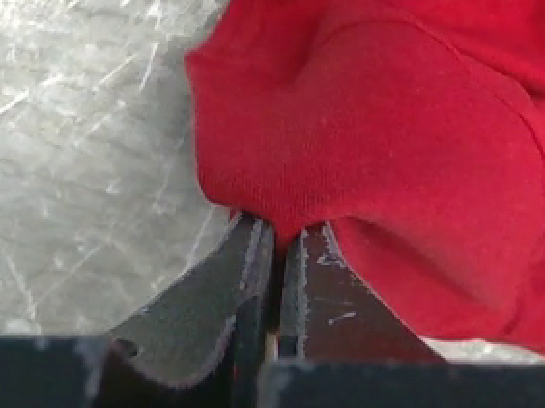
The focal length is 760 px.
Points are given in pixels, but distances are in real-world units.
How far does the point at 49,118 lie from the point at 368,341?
0.761ft

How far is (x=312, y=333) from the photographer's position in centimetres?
8.3

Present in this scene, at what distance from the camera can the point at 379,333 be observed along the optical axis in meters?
0.083

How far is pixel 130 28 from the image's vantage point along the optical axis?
291 mm

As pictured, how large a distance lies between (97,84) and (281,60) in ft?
0.236

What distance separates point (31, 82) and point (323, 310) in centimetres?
22.3

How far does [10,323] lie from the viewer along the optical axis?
0.980ft

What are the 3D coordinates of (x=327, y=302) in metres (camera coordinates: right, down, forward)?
(0.007, 0.012, 0.092)

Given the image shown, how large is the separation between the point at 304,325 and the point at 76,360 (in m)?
0.051

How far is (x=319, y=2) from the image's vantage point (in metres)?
0.313

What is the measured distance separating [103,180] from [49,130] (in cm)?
2.8

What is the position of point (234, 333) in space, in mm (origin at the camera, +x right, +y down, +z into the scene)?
(-4, 14, 84)

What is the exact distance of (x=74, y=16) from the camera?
284 millimetres

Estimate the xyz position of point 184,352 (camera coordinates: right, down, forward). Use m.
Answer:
(-0.008, 0.014, 0.077)

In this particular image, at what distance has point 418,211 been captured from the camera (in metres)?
0.205

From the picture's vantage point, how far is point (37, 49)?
0.923 feet

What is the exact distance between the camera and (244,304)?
3.66 inches

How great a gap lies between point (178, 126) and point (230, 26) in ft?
0.149
